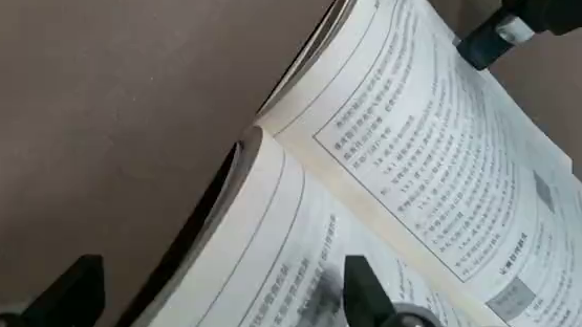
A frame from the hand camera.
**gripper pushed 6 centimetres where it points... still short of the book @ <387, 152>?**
No

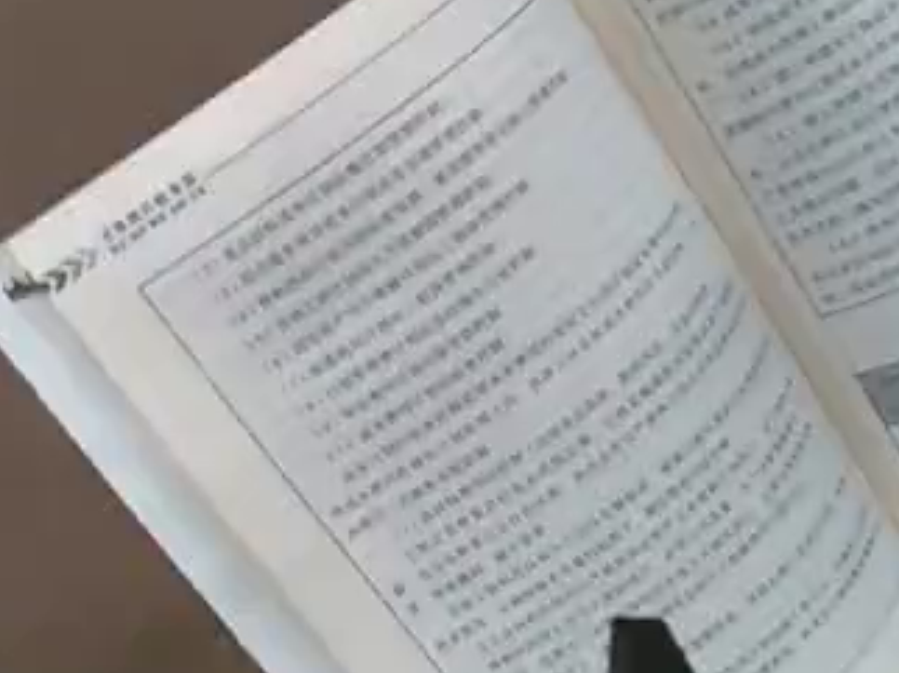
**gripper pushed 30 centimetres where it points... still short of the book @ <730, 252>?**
No

